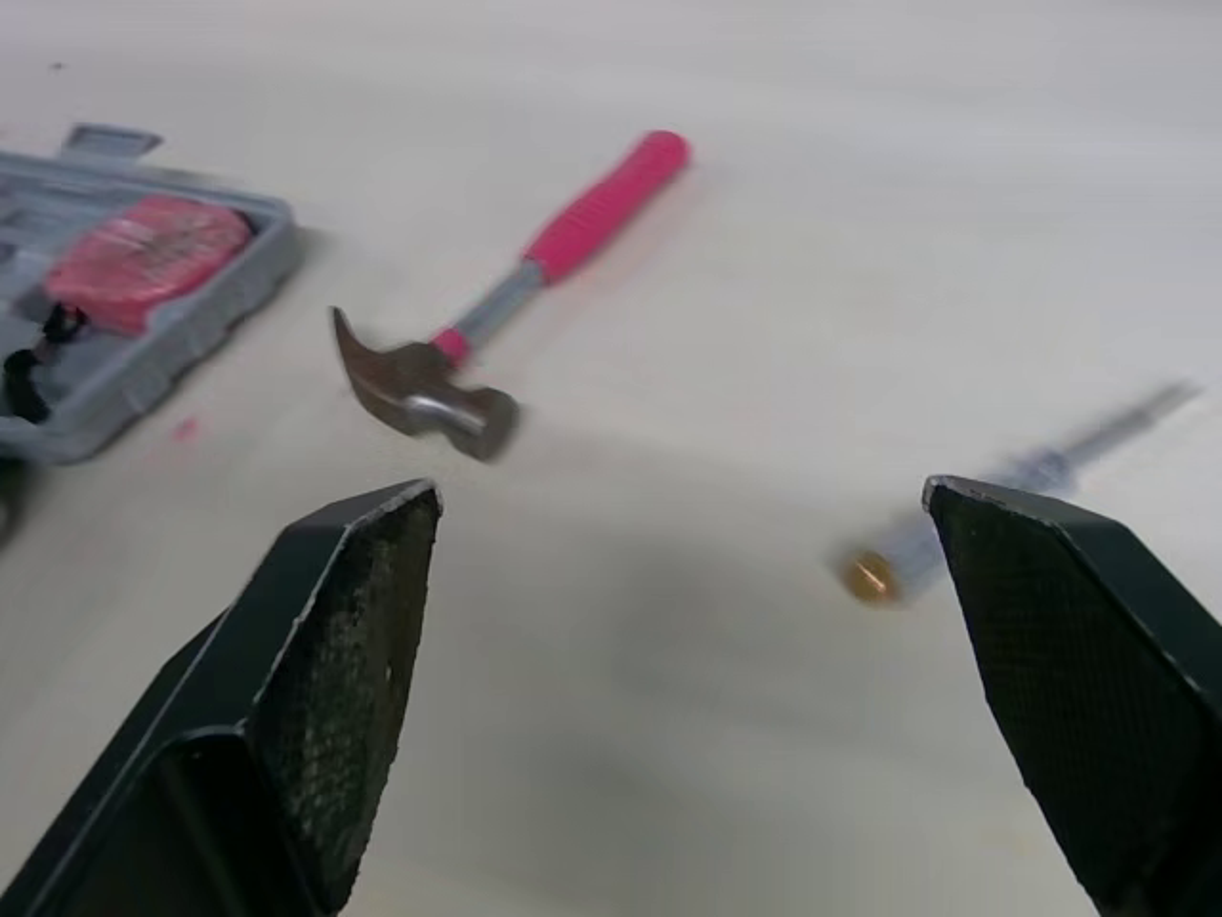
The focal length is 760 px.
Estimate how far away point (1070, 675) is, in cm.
7.1
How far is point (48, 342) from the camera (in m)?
0.234
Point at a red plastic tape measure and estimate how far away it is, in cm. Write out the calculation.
Pixel: (163, 247)
Endpoints: (81, 309), (212, 204)
Size in the image = √((212 − 81)² + (309 − 204)²) = 168 px
Real size ≈ 5.8 cm
Distance = focal length × real size ÷ size in the image = 760 × 5.8 ÷ 168 = 26.2 cm
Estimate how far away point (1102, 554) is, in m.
0.070
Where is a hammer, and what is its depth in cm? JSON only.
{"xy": [401, 383], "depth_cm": 21.2}
